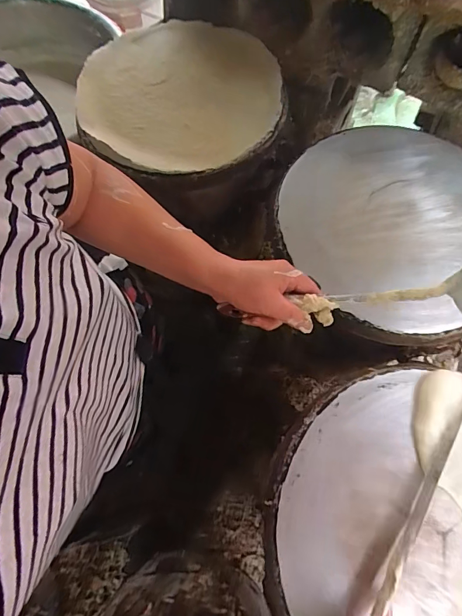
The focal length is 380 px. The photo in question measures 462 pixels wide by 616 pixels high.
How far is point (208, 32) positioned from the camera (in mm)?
727

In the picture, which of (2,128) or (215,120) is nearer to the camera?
(2,128)

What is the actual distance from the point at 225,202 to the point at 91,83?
33.1 cm

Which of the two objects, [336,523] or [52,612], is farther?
[52,612]

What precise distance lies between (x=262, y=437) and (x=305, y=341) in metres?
0.61

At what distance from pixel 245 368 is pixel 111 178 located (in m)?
1.06

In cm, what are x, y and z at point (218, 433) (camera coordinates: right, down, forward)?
(-3.8, 40.4, 128.1)

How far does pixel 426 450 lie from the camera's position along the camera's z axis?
0.47 m

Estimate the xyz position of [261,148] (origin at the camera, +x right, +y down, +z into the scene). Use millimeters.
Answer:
(53, -278, 647)

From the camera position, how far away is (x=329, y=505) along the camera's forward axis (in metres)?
0.47

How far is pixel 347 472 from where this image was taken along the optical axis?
1.563ft

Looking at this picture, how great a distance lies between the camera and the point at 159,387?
1214 mm

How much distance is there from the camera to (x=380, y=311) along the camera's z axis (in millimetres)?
536

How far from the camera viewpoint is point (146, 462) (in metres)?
1.23

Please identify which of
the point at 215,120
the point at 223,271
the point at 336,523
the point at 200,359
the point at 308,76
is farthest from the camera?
the point at 200,359

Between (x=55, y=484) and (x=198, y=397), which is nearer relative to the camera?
(x=55, y=484)

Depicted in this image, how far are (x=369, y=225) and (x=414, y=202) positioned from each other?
8.8 centimetres

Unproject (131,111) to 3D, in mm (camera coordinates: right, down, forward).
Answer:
(-177, -349, 663)

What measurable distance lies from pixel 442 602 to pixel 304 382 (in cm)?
58.0

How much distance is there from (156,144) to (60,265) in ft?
1.40

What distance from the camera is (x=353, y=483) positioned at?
0.47 meters

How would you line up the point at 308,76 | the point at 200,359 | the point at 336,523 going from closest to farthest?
1. the point at 336,523
2. the point at 308,76
3. the point at 200,359

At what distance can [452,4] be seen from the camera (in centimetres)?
53.5
